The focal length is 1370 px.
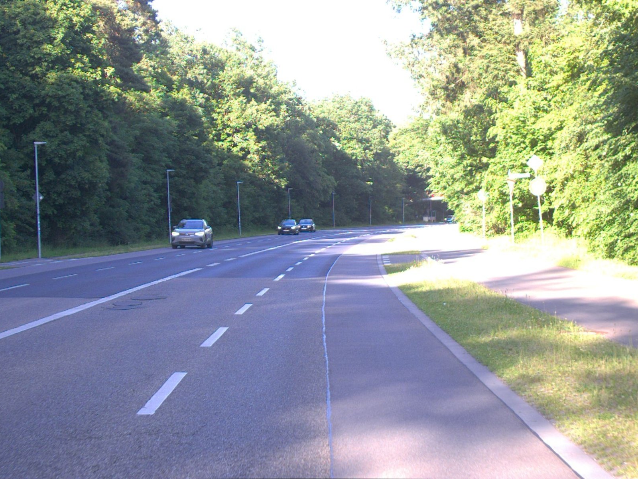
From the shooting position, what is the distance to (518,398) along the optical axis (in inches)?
487

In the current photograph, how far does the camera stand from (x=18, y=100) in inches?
2741

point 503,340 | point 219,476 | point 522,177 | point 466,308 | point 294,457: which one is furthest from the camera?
point 522,177

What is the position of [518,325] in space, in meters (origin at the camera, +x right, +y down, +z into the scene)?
(2.86, 1.23, 19.56)

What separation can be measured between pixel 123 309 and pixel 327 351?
899 centimetres

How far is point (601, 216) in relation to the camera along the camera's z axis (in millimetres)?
38697

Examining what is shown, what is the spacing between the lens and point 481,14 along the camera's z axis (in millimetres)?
71870

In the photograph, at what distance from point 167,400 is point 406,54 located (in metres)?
62.7

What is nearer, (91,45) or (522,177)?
(522,177)

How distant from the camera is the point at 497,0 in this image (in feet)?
238

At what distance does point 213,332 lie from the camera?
1932 centimetres

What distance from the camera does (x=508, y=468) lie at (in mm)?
8871

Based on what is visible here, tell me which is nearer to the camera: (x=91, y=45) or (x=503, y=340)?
(x=503, y=340)

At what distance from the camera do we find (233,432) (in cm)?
1027

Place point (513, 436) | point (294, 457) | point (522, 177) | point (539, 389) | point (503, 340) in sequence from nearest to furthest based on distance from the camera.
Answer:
point (294, 457) → point (513, 436) → point (539, 389) → point (503, 340) → point (522, 177)

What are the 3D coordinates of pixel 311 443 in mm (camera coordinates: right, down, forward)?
(-54, 1445, 9756)

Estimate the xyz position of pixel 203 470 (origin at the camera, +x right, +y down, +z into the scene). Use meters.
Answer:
(-0.73, 1.45, 8.65)

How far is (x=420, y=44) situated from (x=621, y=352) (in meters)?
58.5

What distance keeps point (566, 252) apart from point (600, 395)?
1468 inches

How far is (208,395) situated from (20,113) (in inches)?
2340

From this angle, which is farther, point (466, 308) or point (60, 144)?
point (60, 144)

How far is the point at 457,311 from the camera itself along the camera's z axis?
23195mm

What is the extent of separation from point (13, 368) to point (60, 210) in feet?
194
